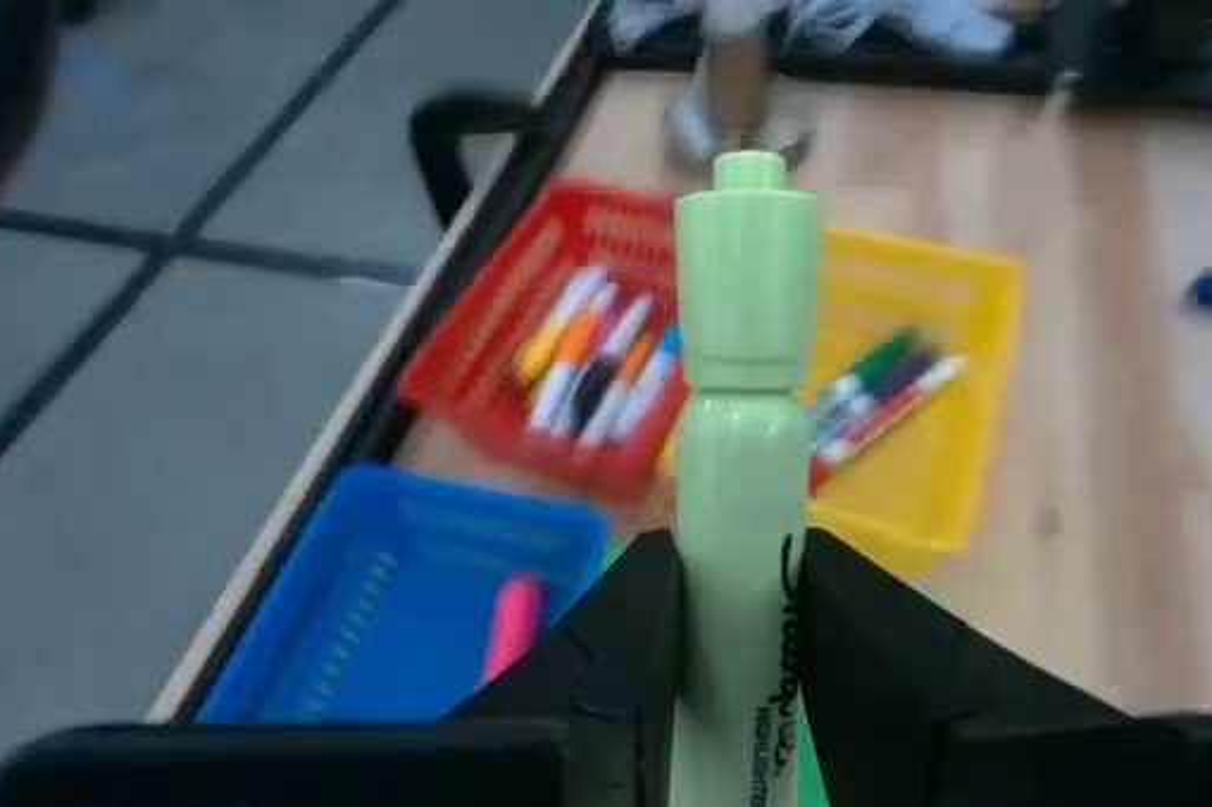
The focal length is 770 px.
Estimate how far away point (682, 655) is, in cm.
9.7
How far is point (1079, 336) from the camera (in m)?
0.385
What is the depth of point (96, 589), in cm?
128.1
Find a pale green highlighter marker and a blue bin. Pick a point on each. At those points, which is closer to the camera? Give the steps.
Pale green highlighter marker: pixel (746, 224), depth ≈ 8.9 cm
Blue bin: pixel (360, 651), depth ≈ 31.7 cm
Depths: 8.9 < 31.7
Closer: pale green highlighter marker
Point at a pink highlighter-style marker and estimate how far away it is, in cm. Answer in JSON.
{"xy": [517, 598], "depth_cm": 30.3}
